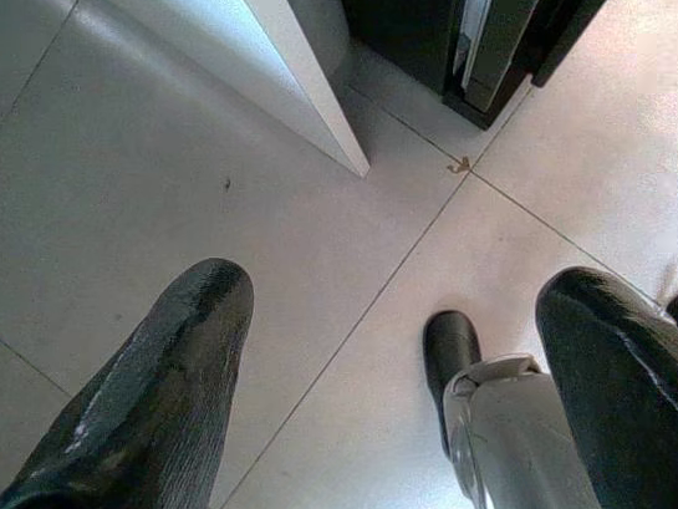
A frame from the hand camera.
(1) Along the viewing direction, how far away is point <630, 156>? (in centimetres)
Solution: 60.1cm.
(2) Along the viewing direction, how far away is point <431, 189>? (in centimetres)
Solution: 63.5cm.
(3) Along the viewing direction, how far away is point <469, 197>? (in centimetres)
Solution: 62.8cm.
